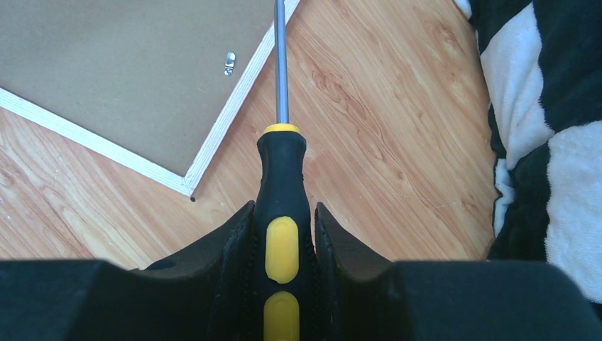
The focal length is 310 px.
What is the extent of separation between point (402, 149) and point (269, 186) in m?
0.29

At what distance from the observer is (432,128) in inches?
15.21

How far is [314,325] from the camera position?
0.10m

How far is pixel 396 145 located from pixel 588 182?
17.5 cm

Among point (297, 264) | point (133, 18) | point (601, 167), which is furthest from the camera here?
point (133, 18)

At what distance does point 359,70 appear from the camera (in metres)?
0.37

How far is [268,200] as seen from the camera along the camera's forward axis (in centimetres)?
11.5

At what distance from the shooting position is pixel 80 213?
278 millimetres

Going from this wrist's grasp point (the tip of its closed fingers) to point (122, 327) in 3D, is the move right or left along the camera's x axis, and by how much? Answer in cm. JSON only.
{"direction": "left", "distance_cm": 1.7}

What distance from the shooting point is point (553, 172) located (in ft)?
0.95

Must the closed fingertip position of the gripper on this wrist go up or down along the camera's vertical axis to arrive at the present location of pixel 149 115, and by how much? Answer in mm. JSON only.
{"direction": "up", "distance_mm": 72}

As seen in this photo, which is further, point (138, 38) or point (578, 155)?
point (138, 38)

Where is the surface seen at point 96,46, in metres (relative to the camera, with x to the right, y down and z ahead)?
(-0.197, -0.119, 0.295)

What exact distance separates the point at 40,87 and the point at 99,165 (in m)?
0.09

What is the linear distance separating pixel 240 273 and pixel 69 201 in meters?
0.26

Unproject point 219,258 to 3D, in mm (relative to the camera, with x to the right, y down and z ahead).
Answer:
(-21, 24, 80)

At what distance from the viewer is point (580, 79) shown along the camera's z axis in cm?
27.1

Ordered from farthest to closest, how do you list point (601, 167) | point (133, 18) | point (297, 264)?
point (133, 18), point (601, 167), point (297, 264)

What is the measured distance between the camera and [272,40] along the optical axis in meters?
0.33

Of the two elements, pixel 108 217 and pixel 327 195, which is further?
pixel 327 195

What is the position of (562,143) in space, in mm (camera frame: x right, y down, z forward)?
(248, -23, 283)

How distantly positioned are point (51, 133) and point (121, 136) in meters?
0.06

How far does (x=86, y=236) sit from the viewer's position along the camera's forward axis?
277 millimetres

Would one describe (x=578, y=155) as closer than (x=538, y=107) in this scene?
Yes

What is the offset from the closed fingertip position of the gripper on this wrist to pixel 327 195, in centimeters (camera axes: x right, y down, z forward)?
(3.9, 1.0, 19.2)

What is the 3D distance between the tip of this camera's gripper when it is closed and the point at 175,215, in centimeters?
19.0

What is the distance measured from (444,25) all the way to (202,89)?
1.077ft
